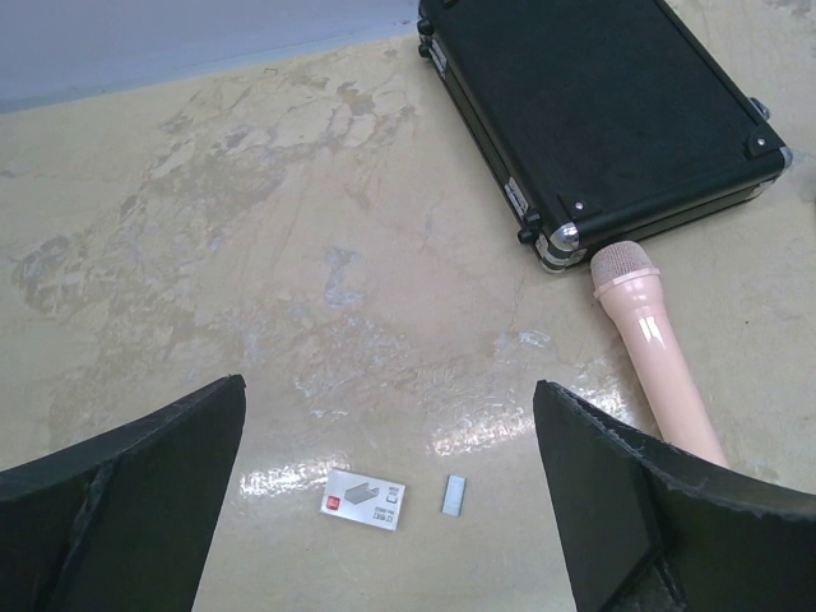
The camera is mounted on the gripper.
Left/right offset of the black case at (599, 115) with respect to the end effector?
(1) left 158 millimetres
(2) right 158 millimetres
(2) right 158 millimetres
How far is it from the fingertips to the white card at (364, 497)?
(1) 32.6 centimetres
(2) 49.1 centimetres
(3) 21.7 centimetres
(3) 21.7 centimetres
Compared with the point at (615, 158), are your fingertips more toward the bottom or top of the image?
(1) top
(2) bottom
(2) bottom
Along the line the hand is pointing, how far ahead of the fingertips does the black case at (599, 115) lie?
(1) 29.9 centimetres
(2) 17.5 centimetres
(1) 29.9 centimetres
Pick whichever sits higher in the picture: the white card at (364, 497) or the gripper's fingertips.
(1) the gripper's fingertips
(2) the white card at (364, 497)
(1) the gripper's fingertips
